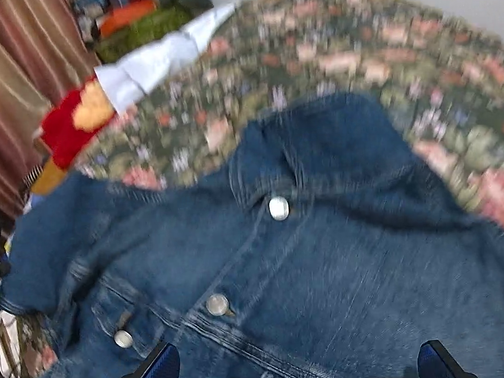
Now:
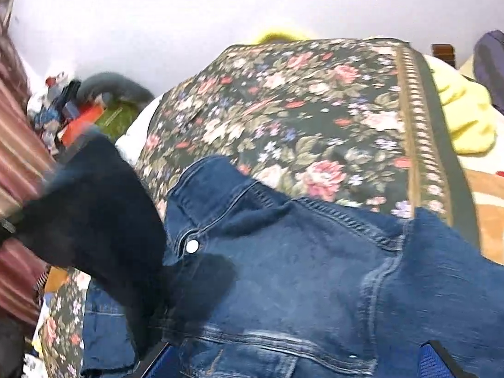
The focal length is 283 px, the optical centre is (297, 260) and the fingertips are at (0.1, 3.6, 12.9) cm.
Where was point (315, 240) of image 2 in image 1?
[494, 284]
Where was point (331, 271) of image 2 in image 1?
out of view
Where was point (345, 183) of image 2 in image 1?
out of view
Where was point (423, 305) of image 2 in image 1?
out of view
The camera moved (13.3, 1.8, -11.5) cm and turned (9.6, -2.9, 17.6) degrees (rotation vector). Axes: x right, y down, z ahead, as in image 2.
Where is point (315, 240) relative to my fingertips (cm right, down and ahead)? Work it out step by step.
In image 1: (494, 284)
Lens distortion: too large to triangulate
Depth by eye: about 26.7 cm
Right of the camera = (x - centre x) * depth / focal length = (315 - 297) * 26.7 / 283 = 1.7 cm
Down from the camera = (y - centre y) * depth / focal length = (240 - 260) * 26.7 / 283 = -1.9 cm
Offset = (right, down, depth) - fingertips = (1.7, -1.9, 26.7) - (0.1, 3.6, 12.9) = (1.6, -5.5, 13.8) cm
Between the fingers? no
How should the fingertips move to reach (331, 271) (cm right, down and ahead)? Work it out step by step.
In image 1: out of view, so can't triangulate
Depth by eye: about 24.1 cm
Right of the camera = (x - centre x) * depth / focal length = (331 - 297) * 24.1 / 283 = 2.9 cm
Down from the camera = (y - centre y) * depth / focal length = (271 - 260) * 24.1 / 283 = 0.9 cm
Offset = (right, down, depth) - fingertips = (2.9, 0.9, 24.1) - (0.1, 3.6, 12.9) = (2.8, -2.7, 11.2) cm
Between the fingers? no
